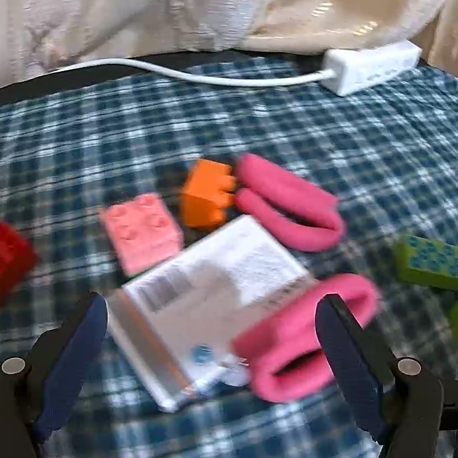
Question: Which side of the image has the green studded block near column 433, row 264 in it, right or left?
Answer: right

Question: If you flipped this picture across its horizontal axis, on which side of the white power strip near column 368, row 67 would the orange brick near column 206, row 196 be: left or right?
Answer: left

Question: For an arm entering from the left edge of the camera's view, which of the orange brick near column 206, row 196 or the white power strip near column 368, row 67 is first in line?
Answer: the orange brick

Question: For the slowest grab of the green studded block near column 433, row 264, should the gripper parked at the right or left edge of the picture be used?
Answer: left

Question: Is `depth(the white power strip near column 368, row 67) - depth(the green studded block near column 433, row 264)` positive or negative?
Answer: positive

